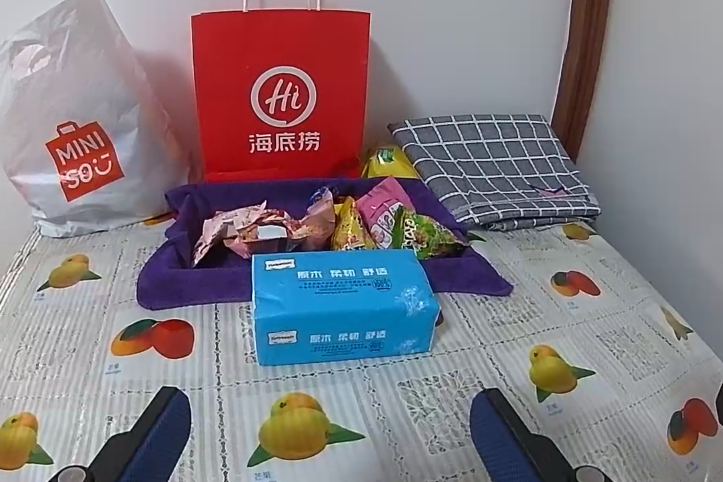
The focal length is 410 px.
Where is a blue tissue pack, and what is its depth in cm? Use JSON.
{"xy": [335, 305], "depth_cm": 32.7}
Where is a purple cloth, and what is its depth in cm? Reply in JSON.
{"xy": [169, 281], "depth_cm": 38.4}
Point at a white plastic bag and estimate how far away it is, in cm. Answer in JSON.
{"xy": [76, 121], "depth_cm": 39.7}
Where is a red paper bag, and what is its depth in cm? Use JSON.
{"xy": [279, 79], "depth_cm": 47.4}
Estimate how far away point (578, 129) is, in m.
0.689
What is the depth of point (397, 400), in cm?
32.5
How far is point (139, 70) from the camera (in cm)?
43.2
